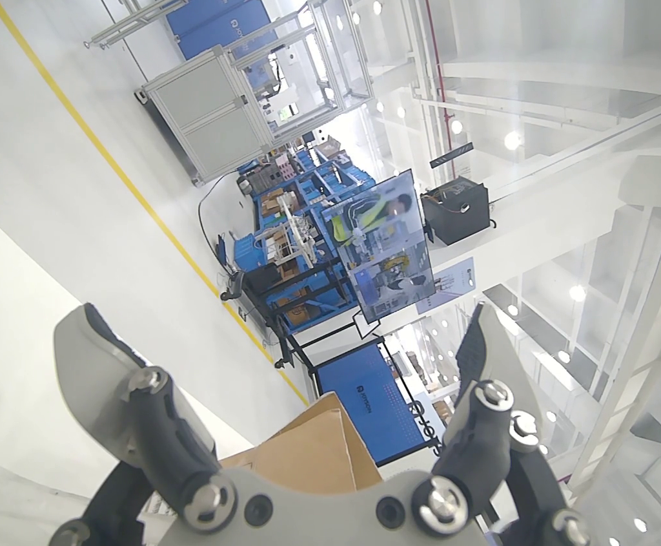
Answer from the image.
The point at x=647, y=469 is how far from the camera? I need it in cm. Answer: 776.1 centimetres.
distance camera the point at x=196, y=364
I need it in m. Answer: 1.752 metres.
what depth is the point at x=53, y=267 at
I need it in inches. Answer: 44.3 inches.
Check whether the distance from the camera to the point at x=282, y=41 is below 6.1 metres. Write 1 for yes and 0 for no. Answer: 1
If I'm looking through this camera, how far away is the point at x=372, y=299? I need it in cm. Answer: 326.5 centimetres.
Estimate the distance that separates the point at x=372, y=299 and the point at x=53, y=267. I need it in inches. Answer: 103.7 inches.
